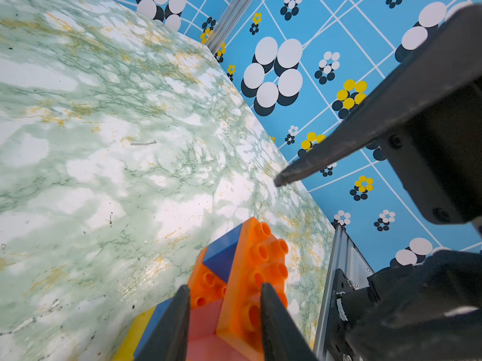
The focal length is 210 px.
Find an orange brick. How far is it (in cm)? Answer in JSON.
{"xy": [259, 259], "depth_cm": 10.8}
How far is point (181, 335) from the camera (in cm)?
7.4
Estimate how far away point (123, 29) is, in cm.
41.8
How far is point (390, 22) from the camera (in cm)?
52.8
